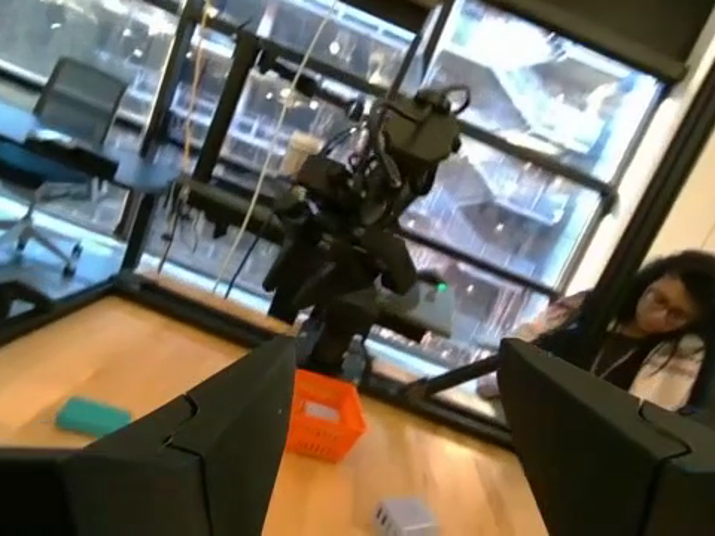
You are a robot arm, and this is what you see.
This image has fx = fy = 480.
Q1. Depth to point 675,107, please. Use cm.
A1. 323.7 cm

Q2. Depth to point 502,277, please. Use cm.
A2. 361.4 cm

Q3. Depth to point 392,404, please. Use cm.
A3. 81.2 cm

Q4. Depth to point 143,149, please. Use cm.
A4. 339.8 cm

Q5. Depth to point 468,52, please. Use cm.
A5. 332.7 cm

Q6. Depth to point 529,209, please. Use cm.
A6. 353.1 cm

